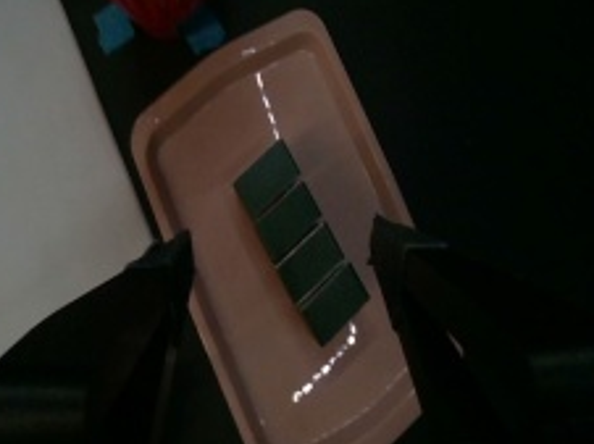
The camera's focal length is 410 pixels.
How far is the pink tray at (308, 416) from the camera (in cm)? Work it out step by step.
Actual span ≈ 14.9 cm
Edge pixels: (196, 298), (405, 212)
Span in the image = √((405 − 196)² + (298 − 212)²) = 226 px
Distance from the camera = focal length × actual span / span in the image = 410 × 14.9 / 226 = 27.0 cm
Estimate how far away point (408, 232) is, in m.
0.125
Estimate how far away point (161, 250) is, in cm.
12.4
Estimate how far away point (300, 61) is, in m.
0.301
